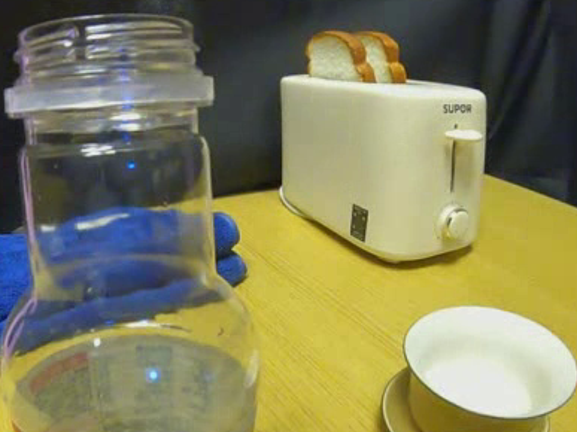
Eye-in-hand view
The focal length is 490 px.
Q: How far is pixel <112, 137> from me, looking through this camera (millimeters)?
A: 76mm.
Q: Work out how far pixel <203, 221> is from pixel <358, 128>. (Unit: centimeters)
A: 30.9cm.
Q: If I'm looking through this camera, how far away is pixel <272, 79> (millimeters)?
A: 535mm.
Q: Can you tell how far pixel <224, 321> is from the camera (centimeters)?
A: 9.3cm.
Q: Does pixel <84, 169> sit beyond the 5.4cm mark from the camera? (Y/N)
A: Y.
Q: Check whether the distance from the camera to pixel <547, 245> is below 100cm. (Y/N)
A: Y.
